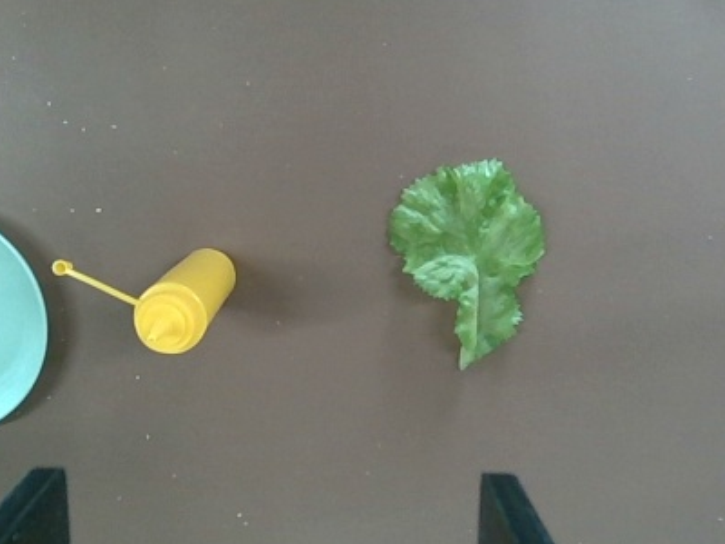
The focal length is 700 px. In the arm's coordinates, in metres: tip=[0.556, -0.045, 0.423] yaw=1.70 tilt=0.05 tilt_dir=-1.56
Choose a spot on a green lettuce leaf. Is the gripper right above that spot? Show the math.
Green lettuce leaf: pixel (464, 234)
Going straight down, the gripper lands at: (336, 249)
Gap right in the picture ≈ 0.104 m
Gap up in the picture ≈ 0.013 m
Picture right, in the arm's axes = (cos(yaw), sin(yaw)) = (cos(1.70), sin(1.70)) = (-0.129, 0.992)
Picture up, in the arm's axes = (-sin(yaw), cos(yaw)) = (-0.992, -0.129)
Move = gap right * picture right + gap up * picture up = 0.104 * (-0.129, 0.992) + 0.013 * (-0.992, -0.129) = (-0.026, 0.101) m
Target = tip + move = (0.556, -0.045) + (-0.026, 0.101) = (0.530, 0.056) m
Length of the move = sqrt((-0.026)^2 + 0.101^2) = 0.104 m
Lined up (within 0.02 m)? 0.104 >= 0.02, so no
